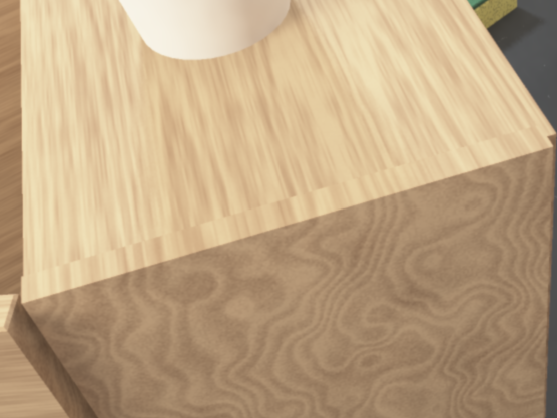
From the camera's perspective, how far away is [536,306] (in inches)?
13.11

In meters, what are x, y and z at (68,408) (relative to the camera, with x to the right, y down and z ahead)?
(-0.070, 0.067, 0.306)

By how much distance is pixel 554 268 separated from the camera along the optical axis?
26.17 inches

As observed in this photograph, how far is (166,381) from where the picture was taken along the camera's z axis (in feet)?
1.038

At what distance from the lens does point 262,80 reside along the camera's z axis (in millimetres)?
328

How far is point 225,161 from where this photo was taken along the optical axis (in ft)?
0.988

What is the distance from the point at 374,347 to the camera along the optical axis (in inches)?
12.95

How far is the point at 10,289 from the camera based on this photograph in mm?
602

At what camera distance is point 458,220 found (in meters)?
0.290

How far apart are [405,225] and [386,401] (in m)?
0.100

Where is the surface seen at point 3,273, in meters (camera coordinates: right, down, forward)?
(-0.177, 0.042, 0.591)

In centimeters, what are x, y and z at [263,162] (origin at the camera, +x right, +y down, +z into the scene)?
(-0.5, -1.5, 29.7)

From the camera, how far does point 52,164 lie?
1.042ft
